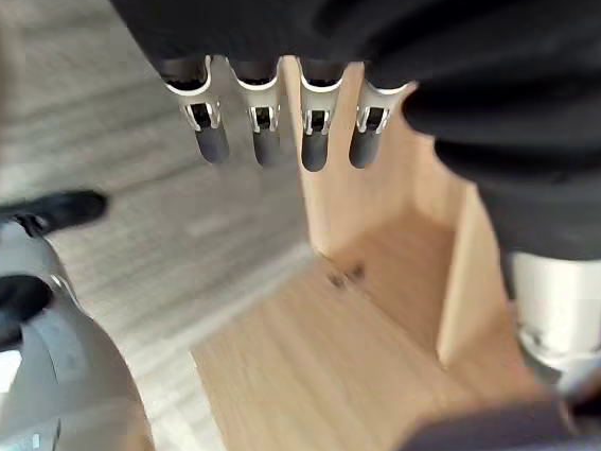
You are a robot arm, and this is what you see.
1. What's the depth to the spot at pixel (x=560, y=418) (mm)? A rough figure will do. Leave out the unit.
110
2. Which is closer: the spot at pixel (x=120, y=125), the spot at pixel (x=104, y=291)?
spot at pixel (x=120, y=125)
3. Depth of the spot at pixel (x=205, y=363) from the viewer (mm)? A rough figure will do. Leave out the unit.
782
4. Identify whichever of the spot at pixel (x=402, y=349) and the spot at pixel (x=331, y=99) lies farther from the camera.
spot at pixel (x=402, y=349)
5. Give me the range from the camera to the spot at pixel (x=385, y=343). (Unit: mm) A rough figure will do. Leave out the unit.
688
